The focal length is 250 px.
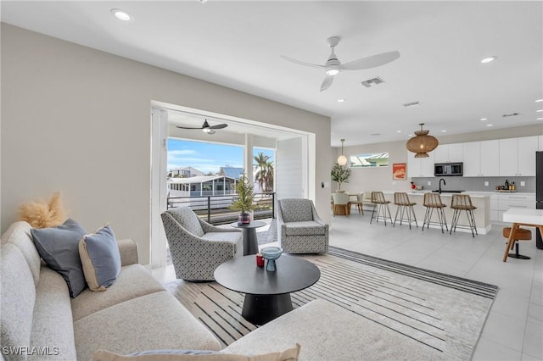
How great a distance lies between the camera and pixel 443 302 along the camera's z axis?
2598mm

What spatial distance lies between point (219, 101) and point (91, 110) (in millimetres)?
1689

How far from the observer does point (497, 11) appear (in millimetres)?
2137

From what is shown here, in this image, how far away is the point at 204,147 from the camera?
7.06 m

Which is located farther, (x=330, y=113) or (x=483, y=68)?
(x=330, y=113)

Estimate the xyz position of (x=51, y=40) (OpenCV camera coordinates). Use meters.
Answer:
(-2.25, -1.44, 2.56)

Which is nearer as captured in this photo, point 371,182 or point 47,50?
point 47,50

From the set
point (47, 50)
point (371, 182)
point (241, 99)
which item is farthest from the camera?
point (371, 182)

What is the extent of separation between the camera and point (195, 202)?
6.79m

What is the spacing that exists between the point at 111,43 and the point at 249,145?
4647 millimetres

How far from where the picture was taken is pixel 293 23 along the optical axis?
2307 millimetres

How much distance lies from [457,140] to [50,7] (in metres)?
9.74

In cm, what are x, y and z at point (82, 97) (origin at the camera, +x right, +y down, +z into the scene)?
(-207, -91, 274)

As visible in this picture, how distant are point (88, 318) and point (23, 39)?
8.94 feet

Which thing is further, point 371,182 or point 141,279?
point 371,182

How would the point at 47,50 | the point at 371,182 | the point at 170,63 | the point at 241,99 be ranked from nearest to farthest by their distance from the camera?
the point at 47,50 → the point at 170,63 → the point at 241,99 → the point at 371,182

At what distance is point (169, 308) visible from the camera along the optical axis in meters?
1.56

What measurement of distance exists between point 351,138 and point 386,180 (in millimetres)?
2250

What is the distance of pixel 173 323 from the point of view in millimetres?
1390

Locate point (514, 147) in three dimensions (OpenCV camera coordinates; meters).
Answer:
(6.42, -0.86, 6.62)

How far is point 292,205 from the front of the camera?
4.59 m

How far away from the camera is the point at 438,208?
235 inches

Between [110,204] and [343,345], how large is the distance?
2.85 m
